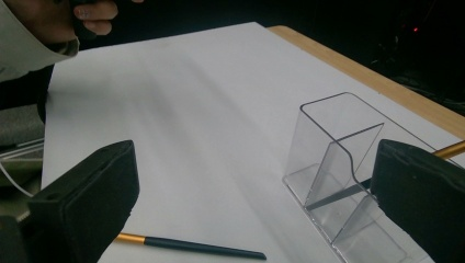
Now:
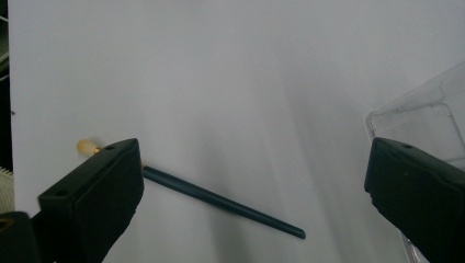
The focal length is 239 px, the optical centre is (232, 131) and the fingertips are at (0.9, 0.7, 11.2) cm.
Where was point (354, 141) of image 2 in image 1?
[280, 194]
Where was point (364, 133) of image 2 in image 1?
[284, 188]
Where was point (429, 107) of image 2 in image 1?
[312, 166]
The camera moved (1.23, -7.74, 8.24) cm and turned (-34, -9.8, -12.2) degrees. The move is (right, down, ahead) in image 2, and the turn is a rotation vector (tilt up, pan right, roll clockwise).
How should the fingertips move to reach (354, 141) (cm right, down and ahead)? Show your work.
In image 1: (280, 194)
Lens distortion: small
Corrected for the turn = (280, 194) rotated by (34, 9.8, 12.2) degrees = (327, 62)
Parallax in y = 62 − 141 = -79 px
Pixels from centre = 62 − 131 = -69 px
Depth = (focal length × move down − pixels from centre × move ahead) / parallax = (239 × (-7.74) − (-69) × 8.24) / (-79) = (-1849.86 − (-568.56)) / (-79) = -1281.3 / (-79) = 16.2 cm
Right of the camera = (x − centre x) × depth / focal length = (354 − 232) × 16.2 / 239 = 8.3 cm
Down from the camera = (y − centre y) × depth / focal length = (141 − 131) × 16.2 / 239 = 0.7 cm
Offset = (right, down, depth) − fingertips = (8.3, 0.7, 16.2) − (0.9, 0.7, 11.2) = (7.4, 0.0, 5.0) cm
Between the fingers? no
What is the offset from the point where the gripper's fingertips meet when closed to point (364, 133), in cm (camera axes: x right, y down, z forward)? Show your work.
In image 1: (284, 188)
Lens distortion: small
Corrected for the turn = (284, 188) rotated by (34, 9.8, 12.2) degrees = (333, 57)
Parallax in y = 57 − 133 = -76 px
Pixels from centre = 57 − 131 = -74 px
Depth = (focal length × move down − pixels from centre × move ahead) / parallax = (239 × (-7.74) − (-74) × 8.24) / (-76) = (-1849.86 − (-609.76)) / (-76) = -1240.1 / (-76) = 16.3 cm
Right of the camera = (x − centre x) × depth / focal length = (364 − 232) × 16.3 / 239 = 9.0 cm
Down from the camera = (y − centre y) × depth / focal length = (133 − 131) × 16.3 / 239 = 0.1 cm
Offset = (right, down, depth) − fingertips = (9.0, 0.1, 16.3) − (0.9, 0.7, 11.2) = (8.1, -0.6, 5.1) cm
Between the fingers? no
